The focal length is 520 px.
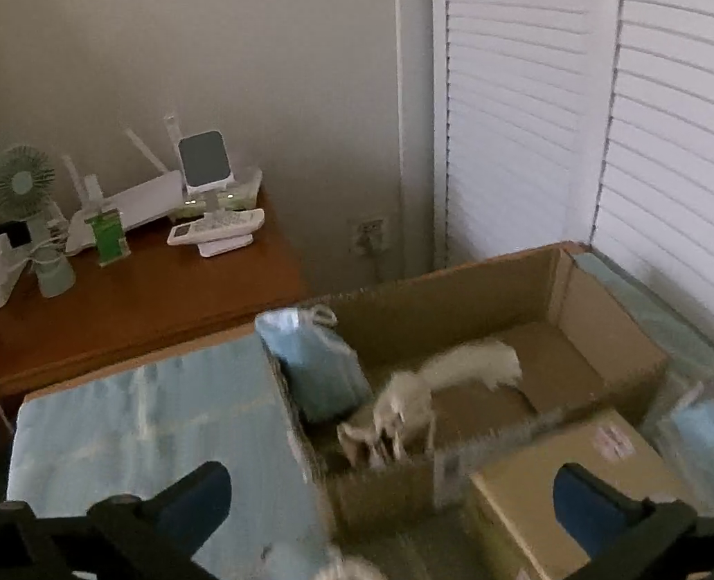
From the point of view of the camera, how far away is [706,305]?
379mm

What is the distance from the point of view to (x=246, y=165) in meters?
0.880

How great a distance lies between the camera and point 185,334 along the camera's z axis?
539 mm

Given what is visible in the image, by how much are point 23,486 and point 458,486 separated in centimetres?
30.5

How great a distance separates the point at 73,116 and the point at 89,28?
15.0 centimetres

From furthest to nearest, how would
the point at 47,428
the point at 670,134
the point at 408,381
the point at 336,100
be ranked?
1. the point at 336,100
2. the point at 670,134
3. the point at 47,428
4. the point at 408,381

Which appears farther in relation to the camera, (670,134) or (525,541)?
(670,134)

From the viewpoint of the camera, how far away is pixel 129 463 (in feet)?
1.040

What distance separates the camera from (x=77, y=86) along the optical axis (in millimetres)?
707

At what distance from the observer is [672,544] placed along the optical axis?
0.220 ft

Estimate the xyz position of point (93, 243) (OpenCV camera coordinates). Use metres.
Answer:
(-0.397, -0.078, 0.708)

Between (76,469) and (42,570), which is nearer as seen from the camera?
(42,570)

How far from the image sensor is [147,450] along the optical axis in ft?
1.067

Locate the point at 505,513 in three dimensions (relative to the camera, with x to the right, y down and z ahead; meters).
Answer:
(0.065, 0.097, 0.205)

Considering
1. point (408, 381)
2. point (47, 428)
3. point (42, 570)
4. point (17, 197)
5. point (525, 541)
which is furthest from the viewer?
point (17, 197)

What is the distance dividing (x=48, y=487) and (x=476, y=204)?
2.426 ft

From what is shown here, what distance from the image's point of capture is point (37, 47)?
647 mm

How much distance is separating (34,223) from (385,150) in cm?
62.3

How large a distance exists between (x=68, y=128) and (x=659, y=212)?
2.761 feet

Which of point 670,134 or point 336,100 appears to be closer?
point 670,134

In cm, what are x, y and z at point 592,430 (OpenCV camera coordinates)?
(11.9, 6.9, 23.5)

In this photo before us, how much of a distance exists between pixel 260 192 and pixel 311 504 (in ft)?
2.071

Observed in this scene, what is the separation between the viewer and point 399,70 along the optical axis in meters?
0.868
